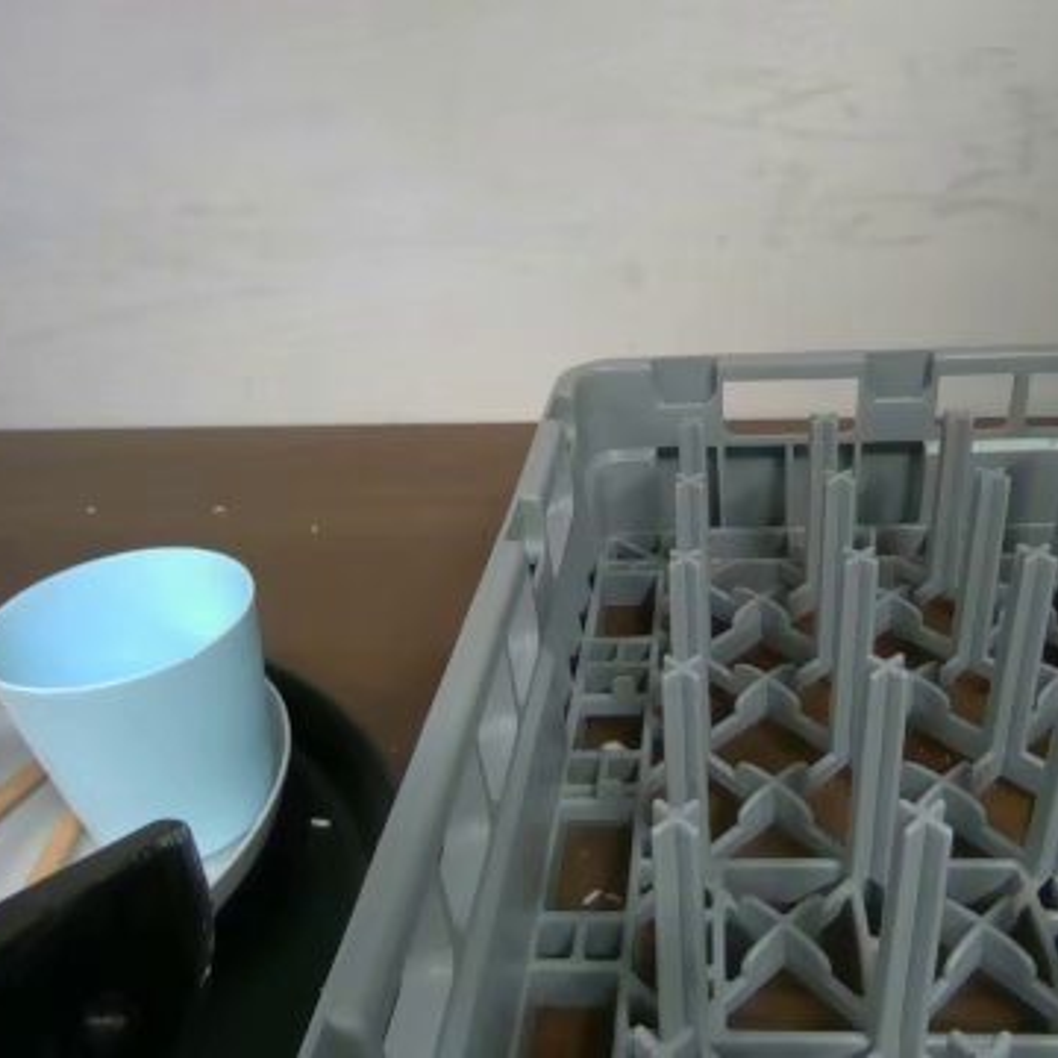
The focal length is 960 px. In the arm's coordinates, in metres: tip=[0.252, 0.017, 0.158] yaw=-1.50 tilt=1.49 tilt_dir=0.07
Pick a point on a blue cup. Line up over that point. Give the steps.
Blue cup: at (136, 706)
Spot straight below the gripper: below the picture
Error right in the picture ~ -0.150 m
Error up in the picture ~ 0.139 m
Picture right, in the arm's axes = (cos(yaw), sin(yaw)) = (cos(-1.50), sin(-1.50)) = (0.071, -0.997)
Picture up, in the arm's axes = (-sin(yaw), cos(yaw)) = (0.997, 0.071)
Move = error right * picture right + error up * picture up = -0.150 * (0.071, -0.997) + 0.139 * (0.997, 0.071) = (0.128, 0.159) m
Goal = tip + move = (0.252, 0.017) + (0.128, 0.159) = (0.380, 0.176) m
Distance to move = sqrt(0.128**2 + 0.159**2) = 0.204 m
Lined up before moving (within 0.02 m)? 0.204 >= 0.02, so no
